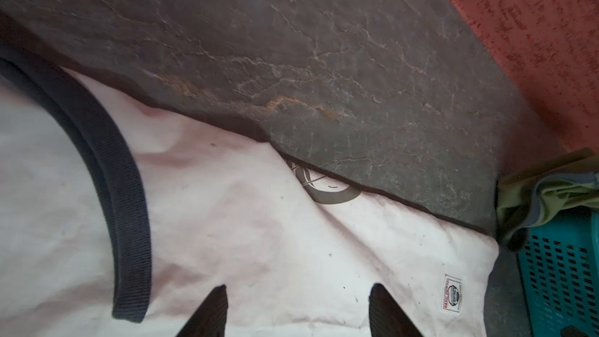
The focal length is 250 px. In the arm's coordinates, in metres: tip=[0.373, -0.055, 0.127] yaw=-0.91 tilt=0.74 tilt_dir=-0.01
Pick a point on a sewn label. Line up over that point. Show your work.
Sewn label: pixel (452, 283)
Where the gripper would land: (220, 238)
Error right in the image ~ 0.306 m
Error up in the image ~ -0.090 m
Image right, in the arm's axes = (cos(yaw), sin(yaw)) = (cos(-0.91), sin(-0.91)) = (0.614, -0.790)
Image up, in the arm's axes = (-sin(yaw), cos(yaw)) = (0.790, 0.614)
Move = error right * image right + error up * image up = 0.306 * (0.614, -0.790) + (-0.090) * (0.790, 0.614) = (0.117, -0.297) m
Goal = tip + move = (0.373, -0.055) + (0.117, -0.297) = (0.490, -0.352) m
Distance to move = sqrt(0.117**2 + (-0.297)**2) = 0.319 m
Lined up before moving (within 0.02 m)? 0.319 >= 0.02, so no
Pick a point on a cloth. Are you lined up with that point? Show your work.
Cloth: pixel (299, 256)
Where the gripper would land: (220, 238)
Error right in the image ~ 0.068 m
Error up in the image ~ -0.023 m
Image right, in the arm's axes = (cos(yaw), sin(yaw)) = (cos(-0.91), sin(-0.91)) = (0.614, -0.790)
Image up, in the arm's axes = (-sin(yaw), cos(yaw)) = (0.790, 0.614)
Move = error right * image right + error up * image up = 0.068 * (0.614, -0.790) + (-0.023) * (0.790, 0.614) = (0.024, -0.068) m
Goal = tip + move = (0.373, -0.055) + (0.024, -0.068) = (0.397, -0.123) m
Distance to move = sqrt(0.024**2 + (-0.068)**2) = 0.072 m
Lined up (within 0.02 m)? 0.072 >= 0.02, so no
